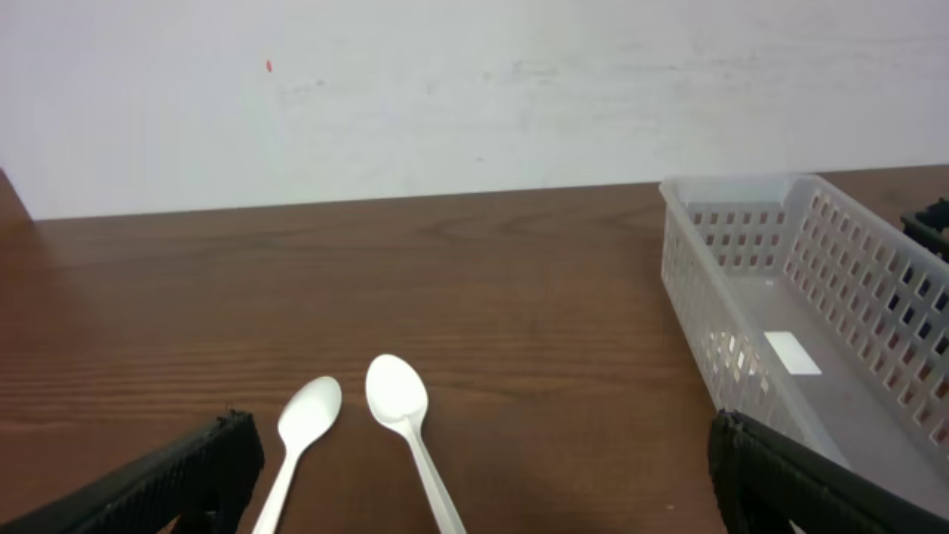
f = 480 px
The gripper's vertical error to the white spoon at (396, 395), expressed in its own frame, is 14.4 cm down.
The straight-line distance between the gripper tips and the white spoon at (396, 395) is 23.6 cm.
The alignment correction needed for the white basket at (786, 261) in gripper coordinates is 26.9 cm right and 10.7 cm down.
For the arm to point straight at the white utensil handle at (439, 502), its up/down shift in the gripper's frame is 15.7 cm down.
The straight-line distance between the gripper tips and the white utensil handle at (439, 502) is 19.1 cm.
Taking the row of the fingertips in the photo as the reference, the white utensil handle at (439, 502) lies below it.
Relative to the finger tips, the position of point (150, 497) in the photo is lower.
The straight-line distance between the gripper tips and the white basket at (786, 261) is 42.3 cm.
